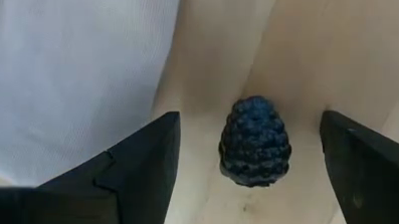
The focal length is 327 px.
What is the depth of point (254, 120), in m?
0.097
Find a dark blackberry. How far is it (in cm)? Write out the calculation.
Location: (253, 141)
Opposite edges: (251, 97), (257, 186)
Size in pixels = sqrt((257 - 251)^2 + (186 - 97)^2) = 89 px
True size: about 2.7 cm
Depth = focal length * true size / size in pixels = 327 * 2.7 / 89 = 9.9 cm
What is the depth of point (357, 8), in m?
0.093
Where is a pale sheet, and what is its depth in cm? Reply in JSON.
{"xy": [41, 8], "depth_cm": 9.3}
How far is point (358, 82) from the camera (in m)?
0.098
